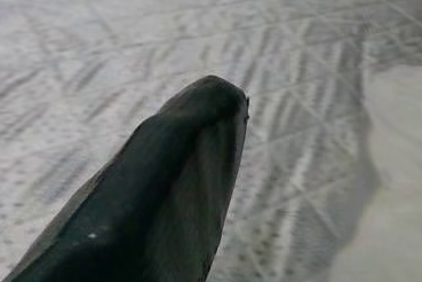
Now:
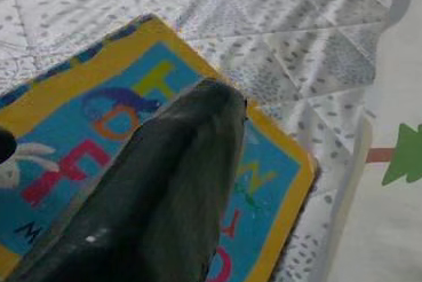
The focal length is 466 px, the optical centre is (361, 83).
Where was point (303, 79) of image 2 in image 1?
[273, 274]
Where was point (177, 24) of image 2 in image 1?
hidden
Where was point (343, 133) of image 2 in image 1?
out of view
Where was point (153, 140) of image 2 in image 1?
on the gripper
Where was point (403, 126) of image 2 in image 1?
out of view
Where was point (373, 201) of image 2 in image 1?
out of view
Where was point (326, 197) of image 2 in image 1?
out of view
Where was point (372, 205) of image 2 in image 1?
out of view
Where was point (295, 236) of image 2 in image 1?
out of view
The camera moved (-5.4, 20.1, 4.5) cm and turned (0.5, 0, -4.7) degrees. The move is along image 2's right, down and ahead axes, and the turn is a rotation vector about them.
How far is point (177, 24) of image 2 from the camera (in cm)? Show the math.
Match in image 1: hidden, so can't triangulate
Depth ≈ 45.2 cm
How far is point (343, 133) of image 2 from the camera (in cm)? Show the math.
Match in image 1: out of view, so can't triangulate
Depth ≈ 39.1 cm
